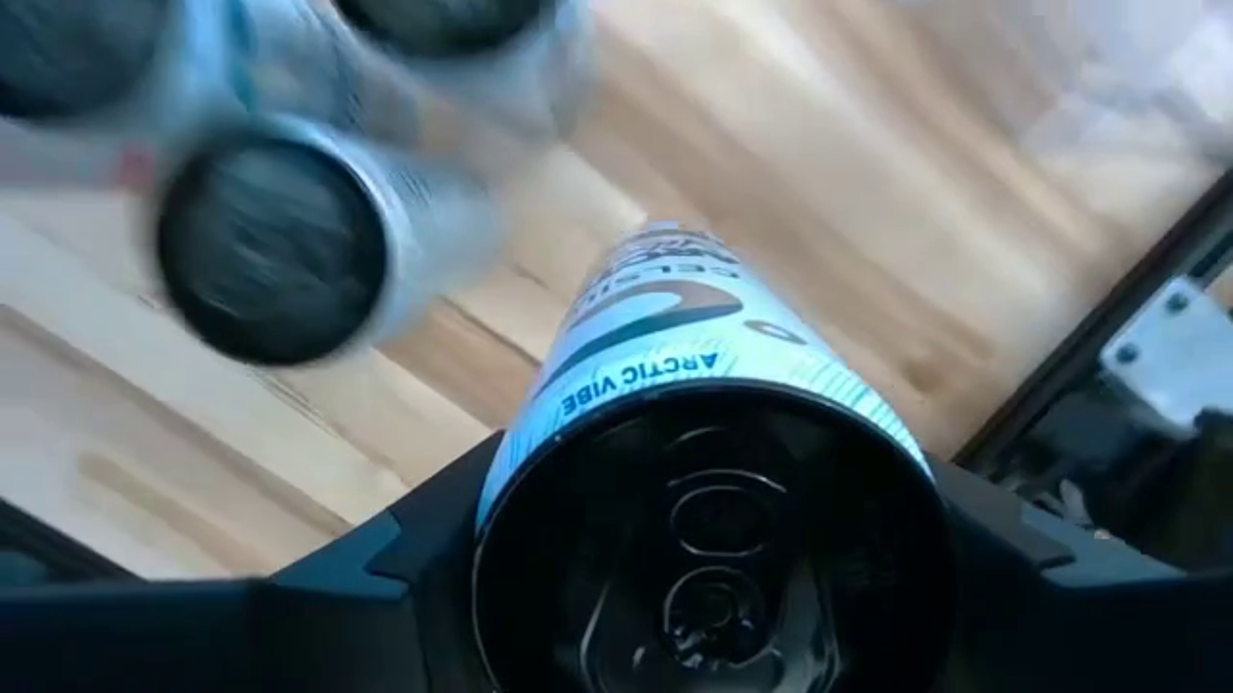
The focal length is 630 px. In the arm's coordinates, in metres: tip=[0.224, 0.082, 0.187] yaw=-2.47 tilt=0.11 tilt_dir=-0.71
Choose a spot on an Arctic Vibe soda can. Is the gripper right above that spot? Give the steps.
Arctic Vibe soda can: pixel (704, 453)
Where the gripper would land: (687, 451)
Offset right in the image ≈ -0.001 m
Offset up in the image ≈ 0.016 m
Image right, in the arm's axes = (cos(yaw), sin(yaw)) = (cos(-2.47), sin(-2.47)) = (-0.783, -0.622)
Image up, in the arm's axes = (-sin(yaw), cos(yaw)) = (0.622, -0.783)
Move = offset right * image right + offset up * image up = -0.001 * (-0.783, -0.622) + 0.016 * (0.622, -0.783) = (0.011, -0.012) m
New position = tip + move = (0.224, 0.082) + (0.011, -0.012) = (0.235, 0.070) m
Distance to move = sqrt(0.011^2 + (-0.012)^2) = 0.016 m
Lined up (within 0.02 m)? 0.016 < 0.02, so yes
